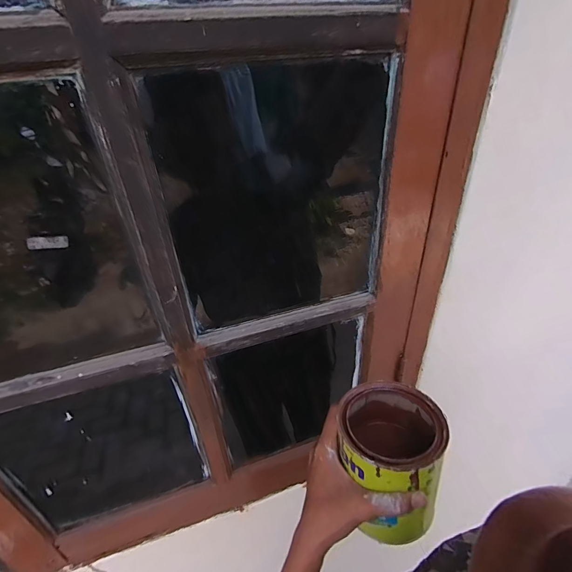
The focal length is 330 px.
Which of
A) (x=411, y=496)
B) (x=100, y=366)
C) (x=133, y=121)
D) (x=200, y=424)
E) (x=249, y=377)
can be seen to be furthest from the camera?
(x=249, y=377)

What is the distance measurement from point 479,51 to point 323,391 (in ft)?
2.573

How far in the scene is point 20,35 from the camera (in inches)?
8.28

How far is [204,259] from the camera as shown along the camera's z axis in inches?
28.84

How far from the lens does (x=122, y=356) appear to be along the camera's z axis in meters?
0.369

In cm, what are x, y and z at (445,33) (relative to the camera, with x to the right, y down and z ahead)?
(14.3, -22.7, 29.9)

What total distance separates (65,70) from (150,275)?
16.7 cm

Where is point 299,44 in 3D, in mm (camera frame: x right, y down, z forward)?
(11, -192, 265)

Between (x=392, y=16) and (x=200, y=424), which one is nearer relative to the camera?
(x=392, y=16)

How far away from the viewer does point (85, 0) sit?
8.28 inches

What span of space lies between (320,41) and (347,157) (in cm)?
24.3

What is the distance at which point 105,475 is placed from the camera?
1.579 metres

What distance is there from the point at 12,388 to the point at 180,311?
0.601 feet

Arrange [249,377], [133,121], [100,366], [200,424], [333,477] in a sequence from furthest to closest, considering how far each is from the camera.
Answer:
[249,377], [200,424], [100,366], [333,477], [133,121]

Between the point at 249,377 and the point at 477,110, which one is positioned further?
the point at 249,377

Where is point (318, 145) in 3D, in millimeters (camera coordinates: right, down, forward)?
(49, -215, 510)

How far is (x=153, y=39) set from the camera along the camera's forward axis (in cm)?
23.4

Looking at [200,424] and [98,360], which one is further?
[200,424]

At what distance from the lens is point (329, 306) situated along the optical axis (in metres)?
0.419

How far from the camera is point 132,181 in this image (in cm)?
27.2

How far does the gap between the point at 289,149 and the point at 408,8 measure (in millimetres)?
268

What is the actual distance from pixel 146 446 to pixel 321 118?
1.896 meters

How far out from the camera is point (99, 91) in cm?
23.5
